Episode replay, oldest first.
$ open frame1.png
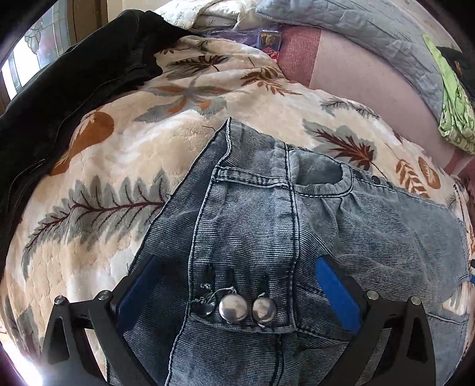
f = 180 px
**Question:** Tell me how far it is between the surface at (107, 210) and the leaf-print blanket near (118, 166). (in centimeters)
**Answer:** 5.0

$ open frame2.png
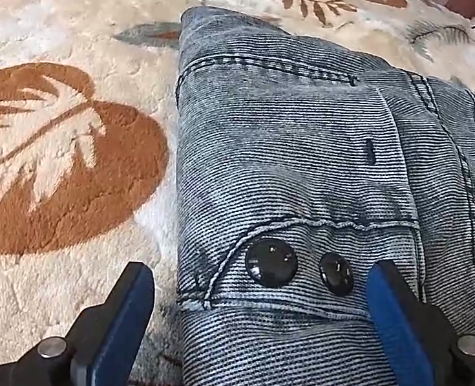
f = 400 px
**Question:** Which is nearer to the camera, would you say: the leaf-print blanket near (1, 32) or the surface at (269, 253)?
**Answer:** surface at (269, 253)

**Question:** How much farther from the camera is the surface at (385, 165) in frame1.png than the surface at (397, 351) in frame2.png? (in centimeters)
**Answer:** 13.6

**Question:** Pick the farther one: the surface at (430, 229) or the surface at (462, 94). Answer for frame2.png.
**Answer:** surface at (462, 94)

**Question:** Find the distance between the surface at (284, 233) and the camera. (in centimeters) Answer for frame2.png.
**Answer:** 11.6

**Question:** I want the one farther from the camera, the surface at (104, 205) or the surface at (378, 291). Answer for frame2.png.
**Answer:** surface at (104, 205)

